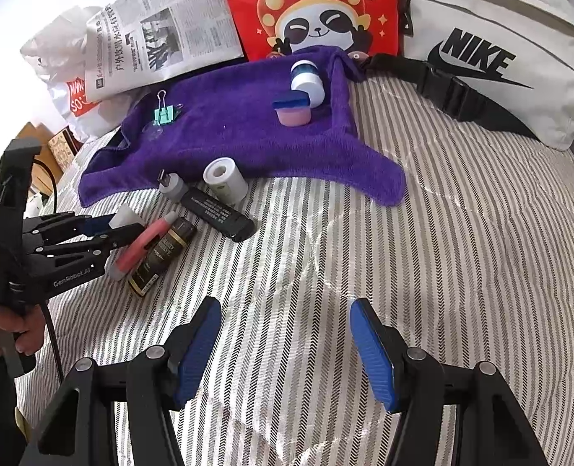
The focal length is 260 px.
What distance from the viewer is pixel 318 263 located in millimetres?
173

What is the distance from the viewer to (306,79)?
24.1 cm

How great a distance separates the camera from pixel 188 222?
0.685ft

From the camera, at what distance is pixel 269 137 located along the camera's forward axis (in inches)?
9.89

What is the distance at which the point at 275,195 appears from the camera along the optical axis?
0.212 m

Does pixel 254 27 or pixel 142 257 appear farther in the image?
pixel 254 27

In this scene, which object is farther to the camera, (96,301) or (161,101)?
(161,101)

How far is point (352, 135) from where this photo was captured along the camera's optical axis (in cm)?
18.8

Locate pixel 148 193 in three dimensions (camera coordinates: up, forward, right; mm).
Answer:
(44, 257, -155)

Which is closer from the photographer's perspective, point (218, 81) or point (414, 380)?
point (414, 380)

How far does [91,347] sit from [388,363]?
0.804 feet

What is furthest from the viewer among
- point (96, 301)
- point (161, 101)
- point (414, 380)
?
point (161, 101)

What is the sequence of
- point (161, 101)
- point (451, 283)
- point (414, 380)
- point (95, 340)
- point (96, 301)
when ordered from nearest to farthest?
point (414, 380), point (451, 283), point (95, 340), point (96, 301), point (161, 101)

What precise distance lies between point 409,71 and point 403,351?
0.343 metres

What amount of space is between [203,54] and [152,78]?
9.2 cm

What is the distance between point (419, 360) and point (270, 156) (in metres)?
0.175

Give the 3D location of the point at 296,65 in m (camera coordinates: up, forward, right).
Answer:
(0.211, 0.275, 0.012)

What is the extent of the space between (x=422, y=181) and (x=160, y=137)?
0.328 metres

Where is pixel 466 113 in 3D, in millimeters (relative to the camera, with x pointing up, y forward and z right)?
(131, 209, 195)

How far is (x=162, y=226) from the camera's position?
0.699 feet

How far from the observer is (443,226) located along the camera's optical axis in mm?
164

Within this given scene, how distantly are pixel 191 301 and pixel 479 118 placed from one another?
13.32 inches

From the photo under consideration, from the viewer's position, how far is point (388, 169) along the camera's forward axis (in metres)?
0.173
